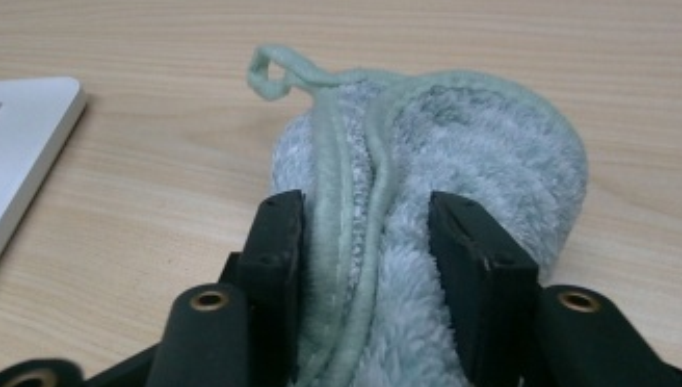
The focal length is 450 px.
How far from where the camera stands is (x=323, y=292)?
0.296 feet

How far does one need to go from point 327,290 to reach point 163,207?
0.122 metres

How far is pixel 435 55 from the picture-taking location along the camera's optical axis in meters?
0.245

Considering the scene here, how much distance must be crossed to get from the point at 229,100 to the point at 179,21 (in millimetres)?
110

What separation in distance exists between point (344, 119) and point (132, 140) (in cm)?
13.6

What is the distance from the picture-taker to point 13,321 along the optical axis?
15.6 cm

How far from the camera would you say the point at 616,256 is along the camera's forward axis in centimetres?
15.3

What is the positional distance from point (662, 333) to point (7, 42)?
1.323ft

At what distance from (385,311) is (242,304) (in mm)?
32

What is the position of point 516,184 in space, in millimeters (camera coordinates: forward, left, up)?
(113, -43, 2)

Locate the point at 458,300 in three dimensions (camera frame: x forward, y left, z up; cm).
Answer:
(8.2, -2.1, -1.9)

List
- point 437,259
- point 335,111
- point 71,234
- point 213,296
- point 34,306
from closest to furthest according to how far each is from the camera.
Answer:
point 213,296 < point 437,259 < point 335,111 < point 34,306 < point 71,234

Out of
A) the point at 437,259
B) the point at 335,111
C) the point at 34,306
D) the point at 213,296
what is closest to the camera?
the point at 213,296

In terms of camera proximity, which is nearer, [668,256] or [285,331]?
[285,331]

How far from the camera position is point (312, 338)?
86 millimetres

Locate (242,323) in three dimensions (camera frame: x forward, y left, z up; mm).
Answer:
(63, 14, -18)

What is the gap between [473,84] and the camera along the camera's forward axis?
140mm

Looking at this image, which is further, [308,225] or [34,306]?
[34,306]

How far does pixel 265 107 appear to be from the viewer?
8.99 inches

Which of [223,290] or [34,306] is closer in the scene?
[223,290]

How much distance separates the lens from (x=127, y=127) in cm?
22.8

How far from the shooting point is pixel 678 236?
15.6cm

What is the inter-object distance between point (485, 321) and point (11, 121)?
0.244 meters
